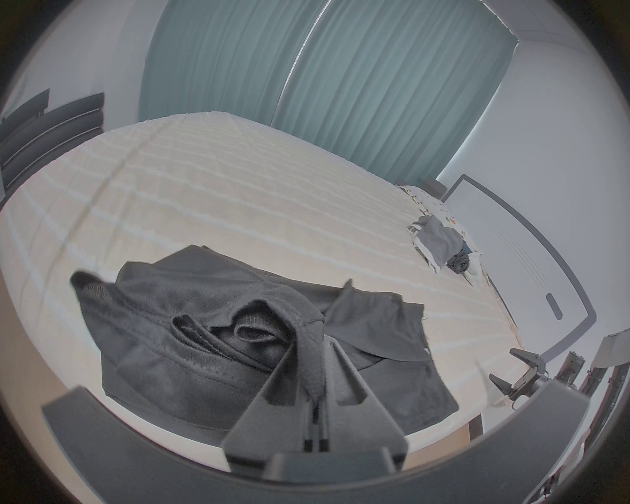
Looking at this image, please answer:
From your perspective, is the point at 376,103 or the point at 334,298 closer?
the point at 334,298

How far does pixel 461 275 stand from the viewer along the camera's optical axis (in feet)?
1.943

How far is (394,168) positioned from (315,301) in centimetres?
177.3

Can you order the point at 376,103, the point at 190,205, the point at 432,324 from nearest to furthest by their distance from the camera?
the point at 190,205 → the point at 432,324 → the point at 376,103

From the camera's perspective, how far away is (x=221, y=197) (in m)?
0.300

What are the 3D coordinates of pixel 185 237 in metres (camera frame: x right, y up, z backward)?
(-0.185, 0.022, -0.210)

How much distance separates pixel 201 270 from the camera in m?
0.165

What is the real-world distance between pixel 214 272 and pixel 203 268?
0.015 m

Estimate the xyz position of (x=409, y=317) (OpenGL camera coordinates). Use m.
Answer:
(0.161, -0.109, -0.254)

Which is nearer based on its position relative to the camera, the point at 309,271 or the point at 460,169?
the point at 309,271

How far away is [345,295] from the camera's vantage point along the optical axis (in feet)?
0.699

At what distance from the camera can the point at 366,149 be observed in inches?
55.27

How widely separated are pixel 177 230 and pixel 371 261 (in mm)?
367

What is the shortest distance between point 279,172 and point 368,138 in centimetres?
130.8

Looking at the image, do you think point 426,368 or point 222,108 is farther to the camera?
point 222,108

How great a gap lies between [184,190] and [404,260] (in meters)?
0.541

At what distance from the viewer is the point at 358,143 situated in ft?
4.516

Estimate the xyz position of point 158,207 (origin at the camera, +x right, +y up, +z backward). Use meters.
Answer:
(-0.258, 0.074, -0.217)

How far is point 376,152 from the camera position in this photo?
1.410m

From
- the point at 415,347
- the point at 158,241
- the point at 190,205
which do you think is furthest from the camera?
the point at 190,205

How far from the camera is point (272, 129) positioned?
1.011m

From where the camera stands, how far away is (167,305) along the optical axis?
5.14 inches

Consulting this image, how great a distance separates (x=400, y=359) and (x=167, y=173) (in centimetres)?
53.5
